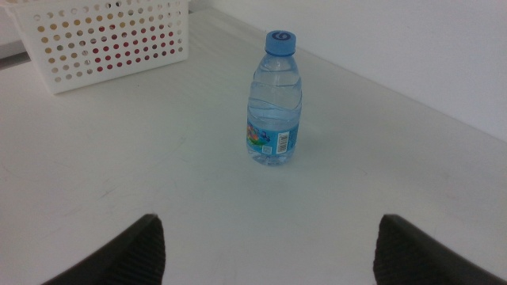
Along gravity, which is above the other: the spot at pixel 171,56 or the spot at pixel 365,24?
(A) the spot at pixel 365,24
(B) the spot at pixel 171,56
(A) the spot at pixel 365,24
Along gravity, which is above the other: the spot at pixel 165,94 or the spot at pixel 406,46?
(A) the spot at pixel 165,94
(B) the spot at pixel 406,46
(B) the spot at pixel 406,46
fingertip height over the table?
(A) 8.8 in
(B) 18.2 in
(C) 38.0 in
(A) 8.8 in
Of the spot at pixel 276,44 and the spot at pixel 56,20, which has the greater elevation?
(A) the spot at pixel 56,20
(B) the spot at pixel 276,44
(B) the spot at pixel 276,44
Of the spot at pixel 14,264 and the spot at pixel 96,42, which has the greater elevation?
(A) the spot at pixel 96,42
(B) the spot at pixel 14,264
(A) the spot at pixel 96,42
